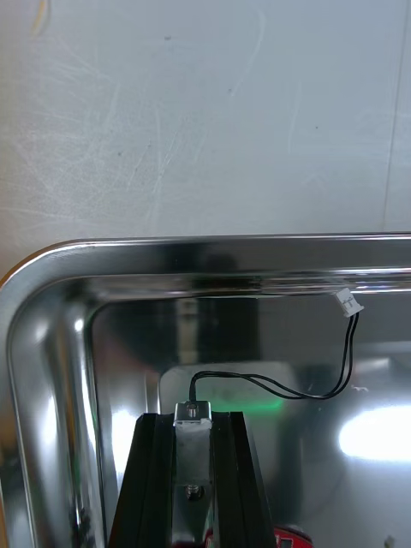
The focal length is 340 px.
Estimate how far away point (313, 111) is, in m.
0.130
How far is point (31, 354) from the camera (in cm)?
12.2
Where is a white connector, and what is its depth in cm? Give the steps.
Position in the image: (346, 301)
Opposite edges: (342, 289), (355, 314)
Span in pixels = sqrt((355 - 342)**2 + (314 - 289)**2) = 28 px
Real span ~ 1.3 cm
Distance from the camera = focal length * real span / span in pixels = 340 * 1.3 / 28 = 15.8 cm
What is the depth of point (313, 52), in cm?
12.6
